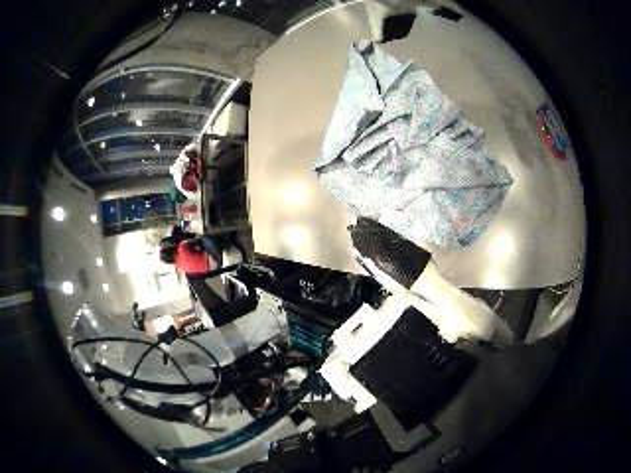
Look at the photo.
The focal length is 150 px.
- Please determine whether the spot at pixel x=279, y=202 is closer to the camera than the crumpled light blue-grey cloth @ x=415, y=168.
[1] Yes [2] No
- [2]
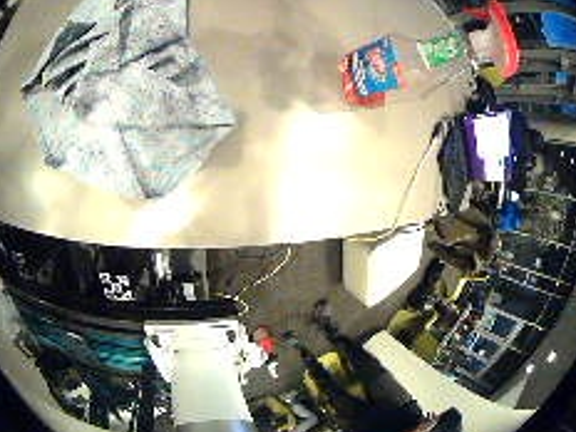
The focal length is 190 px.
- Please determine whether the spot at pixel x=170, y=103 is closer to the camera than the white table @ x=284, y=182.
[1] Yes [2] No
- [1]
